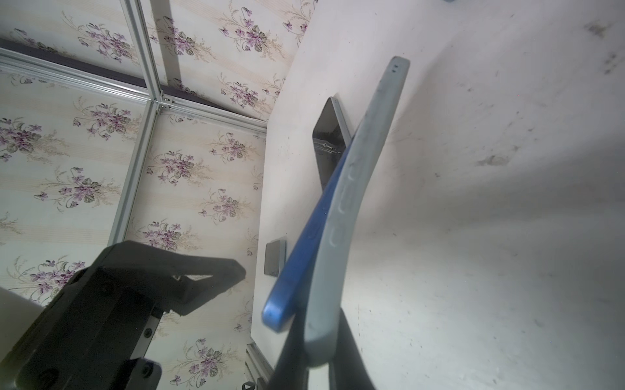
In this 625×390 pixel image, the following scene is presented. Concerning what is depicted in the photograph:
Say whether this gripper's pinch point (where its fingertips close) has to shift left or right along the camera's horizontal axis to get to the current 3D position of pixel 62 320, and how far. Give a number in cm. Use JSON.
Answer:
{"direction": "left", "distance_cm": 12.6}

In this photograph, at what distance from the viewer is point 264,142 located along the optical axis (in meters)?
0.916

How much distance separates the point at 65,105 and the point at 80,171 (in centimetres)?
20.6

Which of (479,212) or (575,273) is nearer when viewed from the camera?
(575,273)

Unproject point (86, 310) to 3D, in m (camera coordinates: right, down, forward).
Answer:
(-0.125, 0.060, 0.119)

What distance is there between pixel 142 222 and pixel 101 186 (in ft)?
0.487

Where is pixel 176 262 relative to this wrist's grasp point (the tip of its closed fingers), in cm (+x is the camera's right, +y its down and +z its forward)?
(-8.3, -1.2, 3.6)

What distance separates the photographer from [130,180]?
0.654 metres

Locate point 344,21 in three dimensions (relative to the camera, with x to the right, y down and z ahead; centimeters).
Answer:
(4.4, -25.0, 34.2)

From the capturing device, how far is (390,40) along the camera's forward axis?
231 mm

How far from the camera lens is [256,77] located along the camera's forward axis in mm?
721

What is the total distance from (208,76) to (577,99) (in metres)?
0.875

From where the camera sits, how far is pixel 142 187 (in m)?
0.695

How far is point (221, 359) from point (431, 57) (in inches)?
32.75

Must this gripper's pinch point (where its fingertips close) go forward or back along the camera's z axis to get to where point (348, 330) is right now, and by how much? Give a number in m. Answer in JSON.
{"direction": "back", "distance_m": 0.018}

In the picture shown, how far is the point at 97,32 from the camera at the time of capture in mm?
628

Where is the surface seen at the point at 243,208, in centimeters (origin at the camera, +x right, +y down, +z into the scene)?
(-26.9, 5.3, 80.8)

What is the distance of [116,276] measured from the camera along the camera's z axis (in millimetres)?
134

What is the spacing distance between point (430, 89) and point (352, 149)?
0.410ft

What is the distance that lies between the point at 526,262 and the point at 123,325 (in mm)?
231

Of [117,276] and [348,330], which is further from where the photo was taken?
[117,276]

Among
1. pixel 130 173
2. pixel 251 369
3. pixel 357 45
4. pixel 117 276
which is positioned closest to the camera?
pixel 117 276

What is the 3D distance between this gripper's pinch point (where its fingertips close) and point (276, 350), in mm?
424

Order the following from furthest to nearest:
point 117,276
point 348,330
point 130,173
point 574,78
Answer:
point 130,173
point 117,276
point 574,78
point 348,330

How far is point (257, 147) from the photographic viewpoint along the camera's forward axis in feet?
2.940

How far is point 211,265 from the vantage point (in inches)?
5.12

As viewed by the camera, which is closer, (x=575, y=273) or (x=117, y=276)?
(x=575, y=273)
